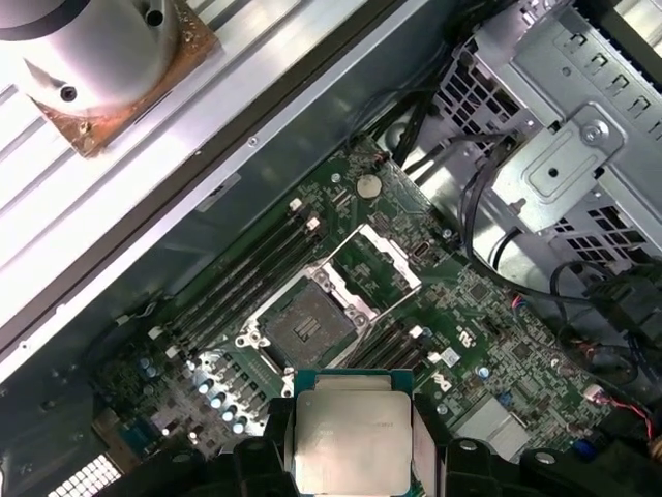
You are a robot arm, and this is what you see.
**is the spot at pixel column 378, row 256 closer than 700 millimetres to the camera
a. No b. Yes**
b.

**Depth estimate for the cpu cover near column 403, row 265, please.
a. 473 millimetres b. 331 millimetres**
b.

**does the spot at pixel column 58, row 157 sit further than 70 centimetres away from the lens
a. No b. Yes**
a.

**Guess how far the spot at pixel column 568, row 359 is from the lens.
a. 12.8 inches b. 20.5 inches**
a.

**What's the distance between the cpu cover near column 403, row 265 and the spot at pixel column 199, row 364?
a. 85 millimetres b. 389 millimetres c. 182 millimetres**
c.

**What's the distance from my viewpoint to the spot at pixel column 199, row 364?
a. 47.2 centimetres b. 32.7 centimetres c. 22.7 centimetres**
b.

